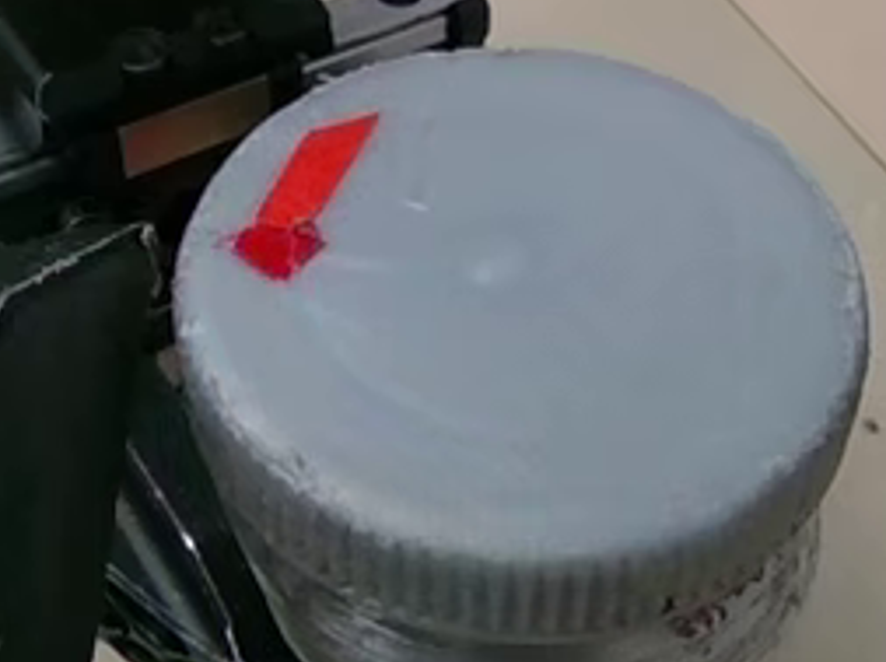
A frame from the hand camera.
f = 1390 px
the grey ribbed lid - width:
4.6 cm
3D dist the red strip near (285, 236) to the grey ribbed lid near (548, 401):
2.3 cm
